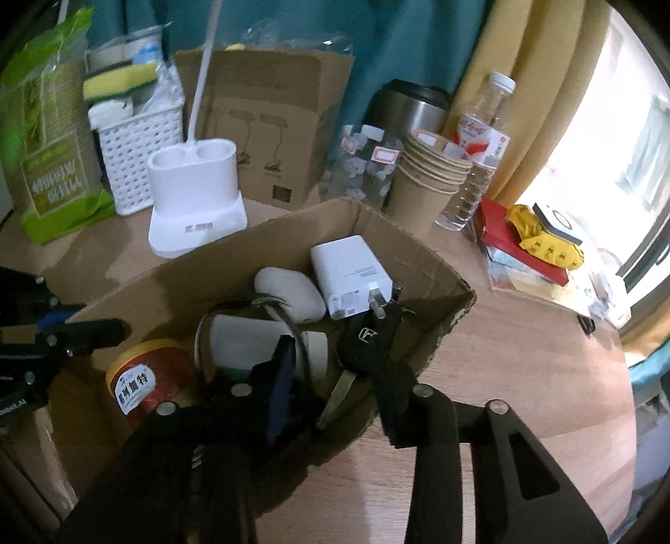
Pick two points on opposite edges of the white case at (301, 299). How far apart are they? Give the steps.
True span ≈ 5.4 cm
Endpoints: (262, 268), (323, 317)
Span in pixels = √((323 - 262)² + (317 - 268)²) = 78 px
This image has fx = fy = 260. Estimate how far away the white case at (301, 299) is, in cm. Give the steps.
Distance = focal length · true span / span in pixels = 260 · 5.4 / 78 = 18.0 cm
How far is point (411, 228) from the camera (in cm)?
27.2
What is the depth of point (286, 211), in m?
0.279
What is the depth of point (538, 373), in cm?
19.8
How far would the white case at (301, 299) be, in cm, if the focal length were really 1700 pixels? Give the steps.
Distance = focal length · true span / span in pixels = 1700 · 5.4 / 78 = 117.7 cm
